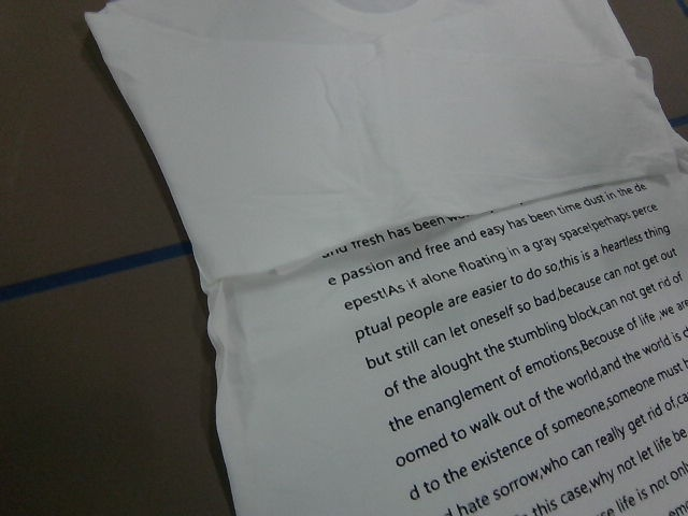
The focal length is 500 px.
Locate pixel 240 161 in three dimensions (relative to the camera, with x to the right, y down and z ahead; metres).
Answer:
(-0.080, -0.076, 0.382)

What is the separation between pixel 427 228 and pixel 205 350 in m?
0.19

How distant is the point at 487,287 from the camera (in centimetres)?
38.9

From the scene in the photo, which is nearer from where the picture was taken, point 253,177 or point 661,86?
point 253,177

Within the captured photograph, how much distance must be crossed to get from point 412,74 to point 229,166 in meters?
0.19

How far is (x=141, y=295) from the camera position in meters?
0.33

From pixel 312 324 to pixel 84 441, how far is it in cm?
15.5

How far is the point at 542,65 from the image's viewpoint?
498mm

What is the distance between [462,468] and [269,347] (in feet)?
0.51

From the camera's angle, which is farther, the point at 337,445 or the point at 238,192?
the point at 238,192

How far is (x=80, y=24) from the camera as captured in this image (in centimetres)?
39.6

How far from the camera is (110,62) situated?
386mm

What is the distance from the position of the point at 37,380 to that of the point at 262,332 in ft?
0.45

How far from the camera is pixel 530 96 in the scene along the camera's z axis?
18.83 inches

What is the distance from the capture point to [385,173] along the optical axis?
40.8cm

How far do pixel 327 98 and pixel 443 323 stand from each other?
0.689 ft

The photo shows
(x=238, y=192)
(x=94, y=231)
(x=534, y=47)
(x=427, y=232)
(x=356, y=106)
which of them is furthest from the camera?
(x=534, y=47)

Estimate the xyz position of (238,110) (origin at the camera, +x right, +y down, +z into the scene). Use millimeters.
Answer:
(-85, -120, 399)

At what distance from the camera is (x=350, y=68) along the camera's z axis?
1.446 ft

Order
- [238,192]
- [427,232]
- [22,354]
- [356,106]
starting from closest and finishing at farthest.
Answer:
[22,354] → [238,192] → [427,232] → [356,106]

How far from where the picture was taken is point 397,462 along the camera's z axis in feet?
1.09

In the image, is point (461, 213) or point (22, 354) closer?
point (22, 354)

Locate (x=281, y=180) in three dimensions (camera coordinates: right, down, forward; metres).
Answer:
(-0.049, -0.062, 0.384)
